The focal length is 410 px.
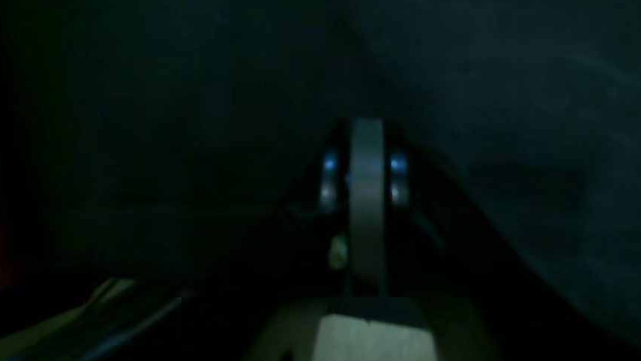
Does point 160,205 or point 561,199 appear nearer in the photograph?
point 561,199

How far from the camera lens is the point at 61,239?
25.5 cm

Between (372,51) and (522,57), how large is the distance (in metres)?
0.054

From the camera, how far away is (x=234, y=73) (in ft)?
0.597

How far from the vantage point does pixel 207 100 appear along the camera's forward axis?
7.51 inches

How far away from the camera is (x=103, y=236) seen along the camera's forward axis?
0.241m

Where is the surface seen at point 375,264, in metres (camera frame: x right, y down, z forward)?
(0.012, 0.019, 0.090)

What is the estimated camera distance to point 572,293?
15.0cm

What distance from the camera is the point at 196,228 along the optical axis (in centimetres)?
21.3

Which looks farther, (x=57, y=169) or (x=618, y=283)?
(x=57, y=169)

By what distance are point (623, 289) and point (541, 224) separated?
1.54 inches

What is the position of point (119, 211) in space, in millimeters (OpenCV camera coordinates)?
(-104, 16, 231)

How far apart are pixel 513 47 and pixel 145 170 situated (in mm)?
177

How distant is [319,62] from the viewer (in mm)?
166

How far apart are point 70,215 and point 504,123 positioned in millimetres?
231

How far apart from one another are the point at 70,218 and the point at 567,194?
0.251 metres

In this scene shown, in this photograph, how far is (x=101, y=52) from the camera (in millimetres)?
205

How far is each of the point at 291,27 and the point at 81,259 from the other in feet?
0.606

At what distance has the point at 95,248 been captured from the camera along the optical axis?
0.246m

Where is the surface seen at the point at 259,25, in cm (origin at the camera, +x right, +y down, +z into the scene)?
(-2.4, -6.3, 17.2)
